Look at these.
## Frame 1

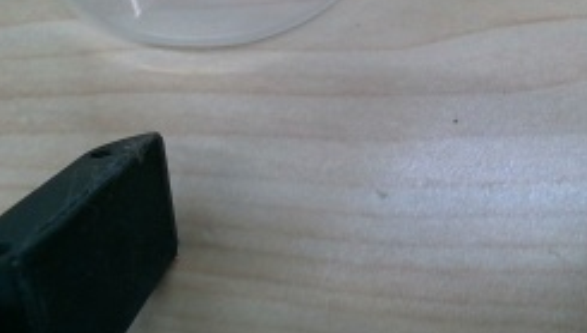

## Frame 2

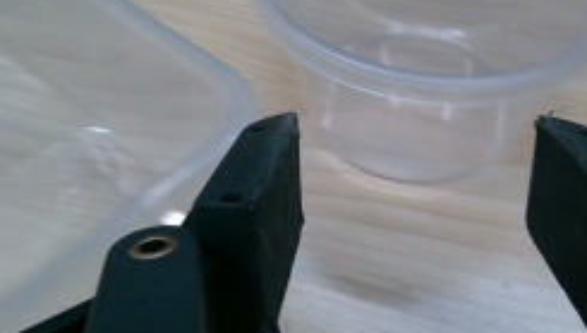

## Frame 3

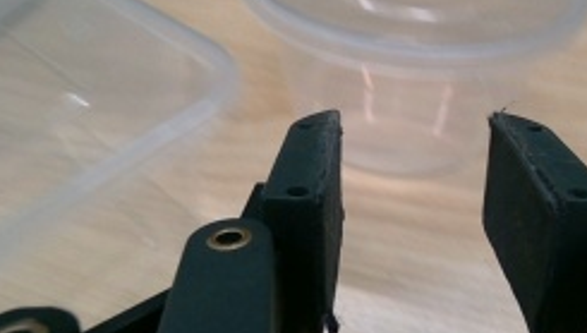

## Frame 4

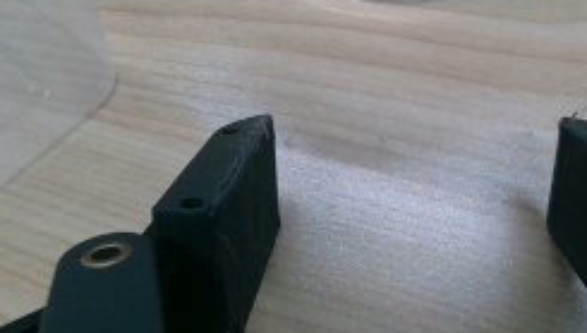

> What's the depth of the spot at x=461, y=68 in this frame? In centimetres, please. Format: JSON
{"value_cm": 12.2}
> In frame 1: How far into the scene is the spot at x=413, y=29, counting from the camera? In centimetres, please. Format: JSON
{"value_cm": 11.4}
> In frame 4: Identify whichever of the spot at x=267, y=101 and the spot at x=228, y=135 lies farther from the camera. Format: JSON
{"value": "spot at x=267, y=101"}
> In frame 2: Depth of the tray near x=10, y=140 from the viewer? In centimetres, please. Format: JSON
{"value_cm": 21.7}
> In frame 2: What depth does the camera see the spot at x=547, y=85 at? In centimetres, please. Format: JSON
{"value_cm": 13.1}
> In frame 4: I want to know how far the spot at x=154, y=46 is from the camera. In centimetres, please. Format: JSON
{"value_cm": 13.4}
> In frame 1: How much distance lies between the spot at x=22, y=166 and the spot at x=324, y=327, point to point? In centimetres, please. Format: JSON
{"value_cm": 6.9}
